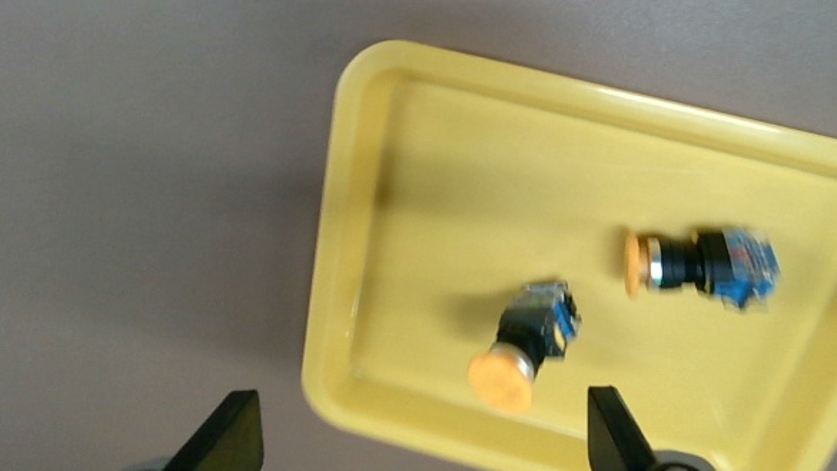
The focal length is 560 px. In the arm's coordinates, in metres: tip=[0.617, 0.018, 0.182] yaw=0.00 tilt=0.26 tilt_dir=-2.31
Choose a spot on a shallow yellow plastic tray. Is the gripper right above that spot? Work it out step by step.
Shallow yellow plastic tray: at (484, 178)
Going straight down, the gripper lands at: (493, 201)
Gap right in the picture ≈ -0.006 m
Gap up in the picture ≈ 0.014 m
Picture right, in the arm's axes = (cos(yaw), sin(yaw)) = (cos(0.00), sin(0.00)) = (1.000, 0.000)
Picture up, in the arm's axes = (-sin(yaw), cos(yaw)) = (0.000, 1.000)
Move = gap right × picture right + gap up × picture up = -0.006 × (1.000, 0.000) + 0.014 × (0.000, 1.000) = (-0.006, 0.014) m
Target = tip + move = (0.617, 0.018) + (-0.006, 0.014) = (0.611, 0.032) m
Length of the move = √((-0.006)² + 0.014²) = 0.015 m
Lined up (within 0.02 m)? 0.015 < 0.02, so yes
